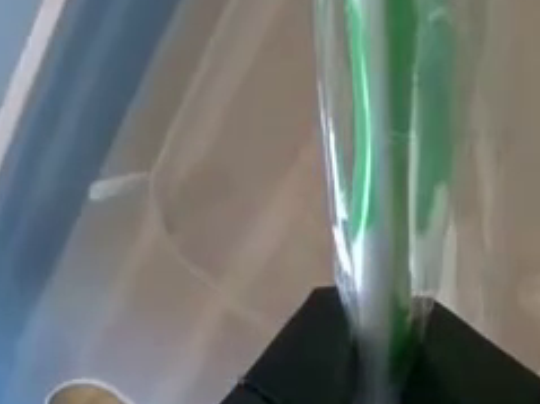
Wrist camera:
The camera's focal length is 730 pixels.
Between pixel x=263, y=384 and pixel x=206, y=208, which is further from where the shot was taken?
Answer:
pixel x=206, y=208
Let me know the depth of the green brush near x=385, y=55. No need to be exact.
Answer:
9 cm
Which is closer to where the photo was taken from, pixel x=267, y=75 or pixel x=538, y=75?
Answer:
pixel x=538, y=75
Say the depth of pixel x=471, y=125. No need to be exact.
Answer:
17 cm
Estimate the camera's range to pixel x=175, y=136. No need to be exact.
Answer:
20 cm
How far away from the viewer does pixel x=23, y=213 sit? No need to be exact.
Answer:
21 cm
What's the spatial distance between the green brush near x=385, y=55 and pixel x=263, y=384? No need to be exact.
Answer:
4 cm
